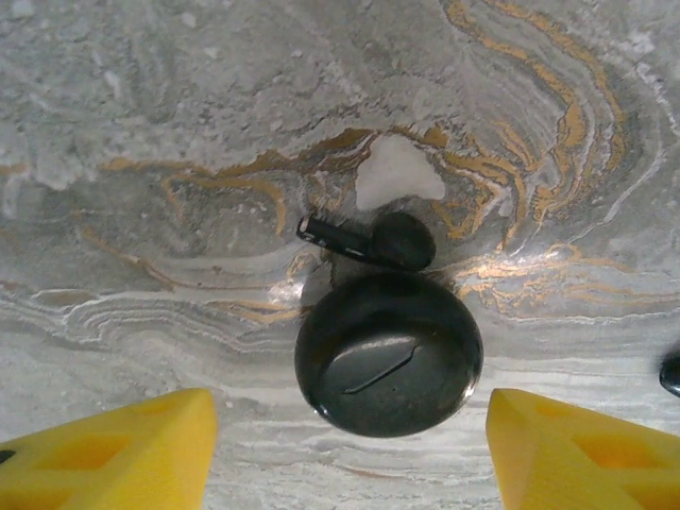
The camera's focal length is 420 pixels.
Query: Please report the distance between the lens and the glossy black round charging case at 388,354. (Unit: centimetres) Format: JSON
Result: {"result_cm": 10.0}
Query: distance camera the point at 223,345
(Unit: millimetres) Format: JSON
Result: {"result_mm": 122}
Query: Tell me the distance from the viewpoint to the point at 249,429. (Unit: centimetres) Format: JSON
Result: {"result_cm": 14.0}
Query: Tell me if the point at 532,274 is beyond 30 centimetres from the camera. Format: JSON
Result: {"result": false}
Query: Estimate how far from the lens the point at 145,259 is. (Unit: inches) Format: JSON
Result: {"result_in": 4.2}
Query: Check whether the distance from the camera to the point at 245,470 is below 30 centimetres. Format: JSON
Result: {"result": true}
